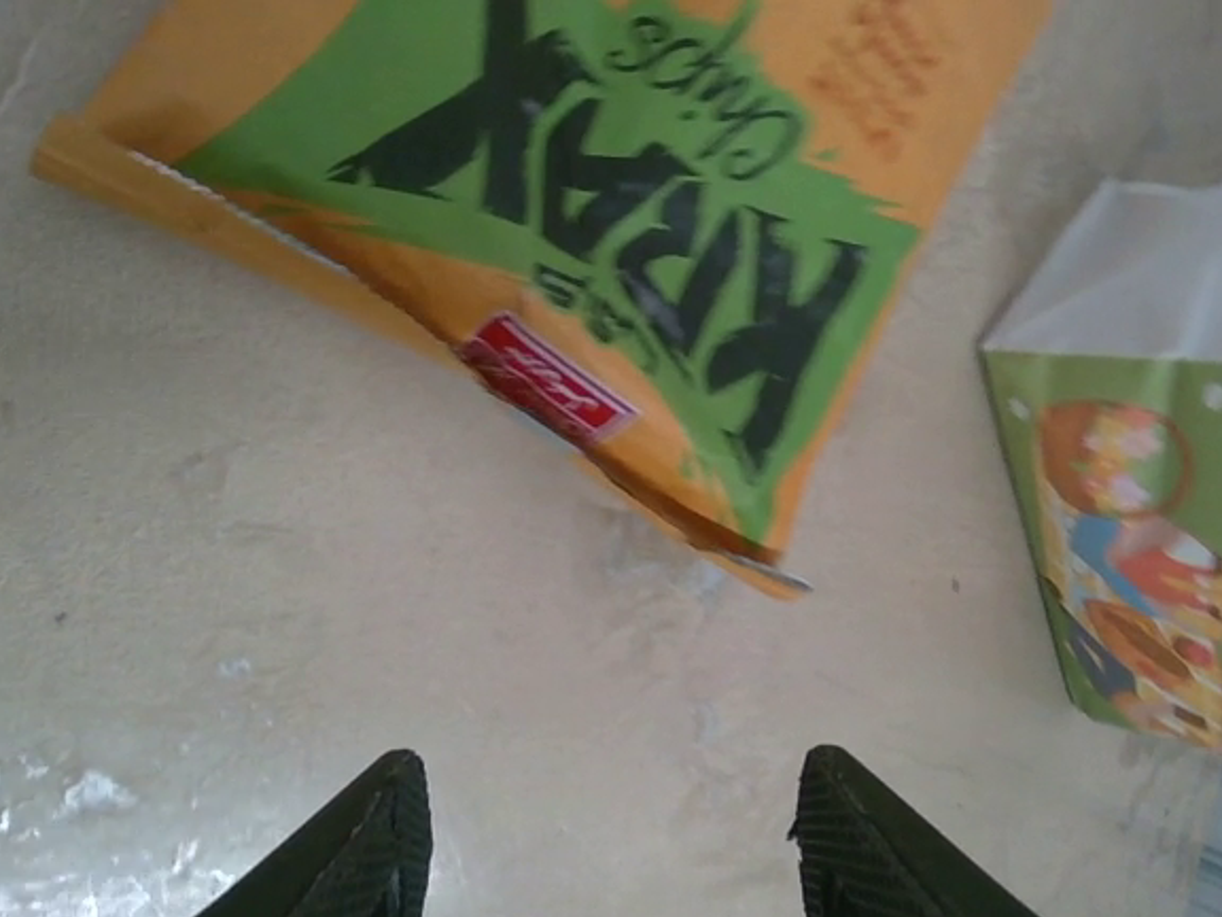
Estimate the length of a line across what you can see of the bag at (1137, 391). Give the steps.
Actual size ≈ 21.4 cm
Endpoints: (1137, 185), (1137, 727)
Size in the image = 727 - 185 = 542 px
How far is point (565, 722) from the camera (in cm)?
19.6
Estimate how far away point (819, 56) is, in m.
0.152
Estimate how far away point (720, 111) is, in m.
0.146
